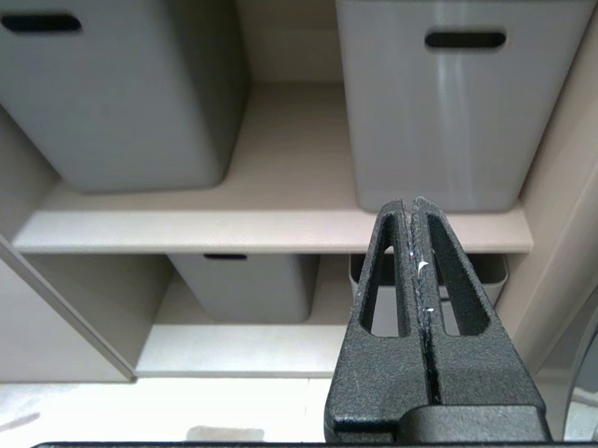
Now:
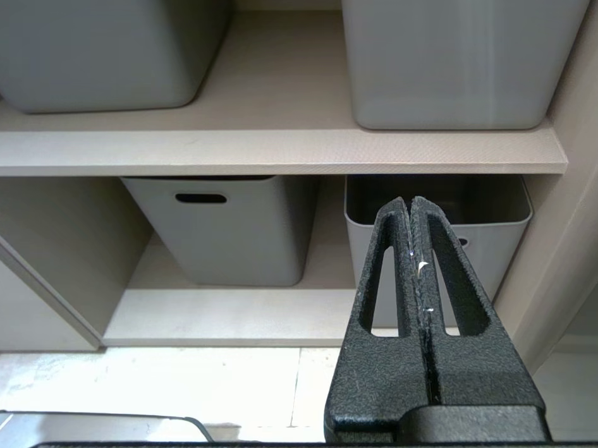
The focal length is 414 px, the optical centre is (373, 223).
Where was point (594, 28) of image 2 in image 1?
[550, 146]
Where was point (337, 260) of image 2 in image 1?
[340, 300]
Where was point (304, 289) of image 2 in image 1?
[311, 325]
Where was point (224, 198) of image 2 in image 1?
[245, 256]
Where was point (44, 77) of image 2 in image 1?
[102, 169]
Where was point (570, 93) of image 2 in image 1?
[534, 188]
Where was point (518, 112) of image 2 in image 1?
[492, 200]
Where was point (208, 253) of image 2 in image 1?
[228, 296]
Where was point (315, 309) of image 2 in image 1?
[321, 343]
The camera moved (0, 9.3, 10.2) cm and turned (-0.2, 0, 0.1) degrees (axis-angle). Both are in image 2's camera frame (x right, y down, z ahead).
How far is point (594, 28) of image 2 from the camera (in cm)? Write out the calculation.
Match in image 1: (550, 146)
Lens distortion: small
Corrected for the turn = (550, 146) rotated by (0.2, 0, -0.1) degrees = (550, 144)
Disparity in y = 144 − 28 = 116 px
Pixels from centre = 144 − 223 = -79 px
Depth = (focal length × move down − pixels from centre × move ahead) ÷ disparity = (414 × 9.3 − (-79) × 10.2) ÷ 116 = (3850.2 − (-805.8)) ÷ 116 = 4656 ÷ 116 = 40.1 cm
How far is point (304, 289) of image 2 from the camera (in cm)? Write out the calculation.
Match in image 1: (311, 325)
Lens distortion: small
Corrected for the turn = (311, 325) rotated by (0.2, 0, -0.1) degrees = (311, 324)
Disparity in y = 324 − 289 = 35 px
Pixels from centre = 324 − 223 = 101 px
Depth = (focal length × move down − pixels from centre × move ahead) ÷ disparity = (414 × 9.3 − 101 × 10.2) ÷ 35 = (3850.2 − 1030.2) ÷ 35 = 2820 ÷ 35 = 80.6 cm
